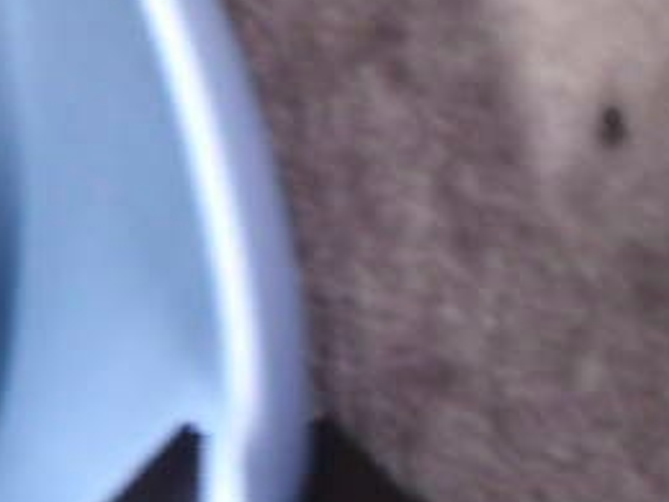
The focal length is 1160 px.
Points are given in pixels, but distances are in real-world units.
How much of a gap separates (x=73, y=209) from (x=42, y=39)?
21mm

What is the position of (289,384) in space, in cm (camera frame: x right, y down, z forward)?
(-0.5, 1.4, 11.9)

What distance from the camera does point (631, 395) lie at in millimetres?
109

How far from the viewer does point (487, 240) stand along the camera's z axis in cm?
11.5

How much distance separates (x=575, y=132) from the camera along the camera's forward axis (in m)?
0.11

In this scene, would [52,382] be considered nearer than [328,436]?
No

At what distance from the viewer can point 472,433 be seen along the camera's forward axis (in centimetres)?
12.0

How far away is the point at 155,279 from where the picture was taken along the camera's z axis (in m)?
0.13

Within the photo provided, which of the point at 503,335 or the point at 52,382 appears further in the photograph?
the point at 52,382

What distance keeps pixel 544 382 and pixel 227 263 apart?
1.30 inches

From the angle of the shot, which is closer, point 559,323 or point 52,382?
point 559,323

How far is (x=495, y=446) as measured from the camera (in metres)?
0.12

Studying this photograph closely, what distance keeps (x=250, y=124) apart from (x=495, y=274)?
30mm

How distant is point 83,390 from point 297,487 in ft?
0.13

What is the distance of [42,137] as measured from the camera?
0.466ft

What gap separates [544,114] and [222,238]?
1.34 inches

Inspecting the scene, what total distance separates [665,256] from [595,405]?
16 mm

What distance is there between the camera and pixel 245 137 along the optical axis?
0.12 m

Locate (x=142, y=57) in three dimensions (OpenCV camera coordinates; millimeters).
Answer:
(-22, -22, 128)

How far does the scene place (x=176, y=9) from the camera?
0.12 metres

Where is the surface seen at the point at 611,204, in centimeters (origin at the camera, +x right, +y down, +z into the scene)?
(2.5, -0.4, 10.8)
